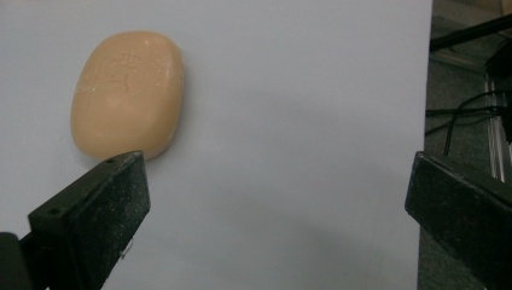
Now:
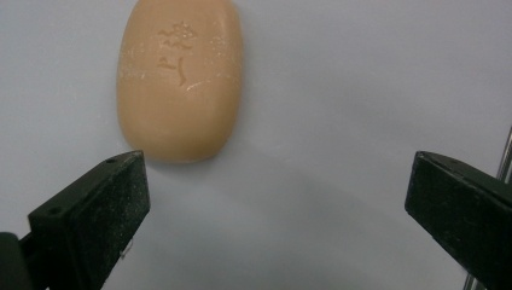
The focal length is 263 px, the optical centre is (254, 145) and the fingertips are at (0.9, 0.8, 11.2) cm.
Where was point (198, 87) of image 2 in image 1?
[140, 94]
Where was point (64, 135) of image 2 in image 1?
[24, 156]
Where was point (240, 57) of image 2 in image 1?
[180, 75]
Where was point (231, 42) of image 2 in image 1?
[170, 64]
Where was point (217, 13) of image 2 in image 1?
[159, 45]
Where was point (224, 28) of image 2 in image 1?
[164, 54]
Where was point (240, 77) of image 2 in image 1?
[181, 92]
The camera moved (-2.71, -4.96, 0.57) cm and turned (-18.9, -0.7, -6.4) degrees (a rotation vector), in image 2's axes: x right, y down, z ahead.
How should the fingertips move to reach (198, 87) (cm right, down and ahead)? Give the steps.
In image 1: (140, 94)
Lens distortion: small
Without the rotation = (140, 94) rotated by (18.9, 0.7, 6.4) degrees = (141, -20)
Disparity in y = -20 - 87 = -107 px
Pixels from centre = -20 - 145 = -165 px
Depth = (focal length * move down - pixels from centre * move ahead) / disparity = (263 * (-4.96) - (-165) * 0.57) / (-107) = (-1304.48 - (-94.05)) / (-107) = -1210.43 / (-107) = 11.3 cm
Right of the camera = (x - centre x) * depth / focal length = (198 - 254) * 11.3 / 263 = -2.4 cm
Down from the camera = (y - centre y) * depth / focal length = (87 - 145) * 11.3 / 263 = -2.5 cm
Offset = (right, down, depth) - fingertips = (-2.4, -2.5, 11.3) - (0.9, 0.8, 11.2) = (-3.3, -3.3, 0.1) cm
Is that point where the fingertips would close? no
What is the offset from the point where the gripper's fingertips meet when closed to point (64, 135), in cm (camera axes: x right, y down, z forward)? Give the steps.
In image 1: (24, 156)
Lens distortion: small
Without the rotation = (24, 156) rotated by (18.9, 0.7, 6.4) degrees = (22, 40)
Disparity in y = 40 - 135 = -95 px
Pixels from centre = 40 - 145 = -105 px
Depth = (focal length * move down - pixels from centre * move ahead) / disparity = (263 * (-4.96) - (-105) * 0.57) / (-95) = (-1304.48 - (-59.85)) / (-95) = -1244.63 / (-95) = 13.1 cm
Right of the camera = (x - centre x) * depth / focal length = (64 - 254) * 13.1 / 263 = -9.5 cm
Down from the camera = (y - centre y) * depth / focal length = (135 - 145) * 13.1 / 263 = -0.5 cm
Offset = (right, down, depth) - fingertips = (-9.5, -0.5, 13.1) - (0.9, 0.8, 11.2) = (-10.4, -1.3, 1.9) cm
Is that point where the fingertips would close? no
